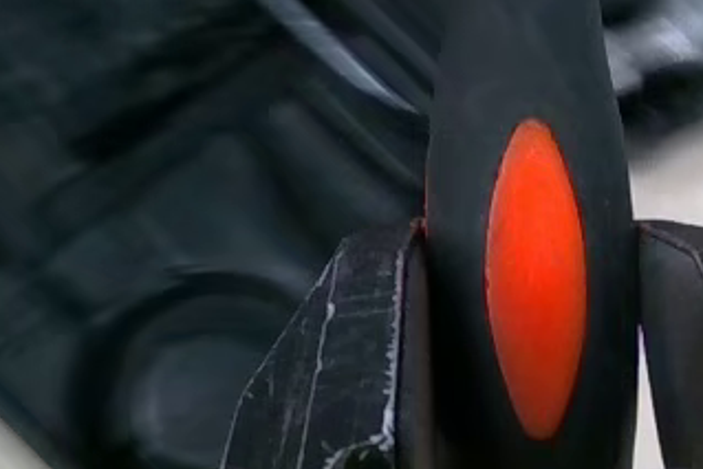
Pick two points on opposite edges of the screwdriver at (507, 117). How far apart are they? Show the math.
Actual size ≈ 2.3 cm
Endpoints: (433, 121), (618, 113)
Size in pixels = √((618 − 433)² + (121 − 113)²) = 185 px
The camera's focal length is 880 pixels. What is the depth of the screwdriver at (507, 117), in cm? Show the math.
Distance = focal length × actual size / size in pixels = 880 × 2.3 / 185 = 10.9 cm
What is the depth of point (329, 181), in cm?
22.3
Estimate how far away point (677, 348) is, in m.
0.091
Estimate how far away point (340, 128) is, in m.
0.228
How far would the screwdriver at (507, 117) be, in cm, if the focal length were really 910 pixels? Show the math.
Distance = focal length × actual size / size in pixels = 910 × 2.3 / 185 = 11.3 cm
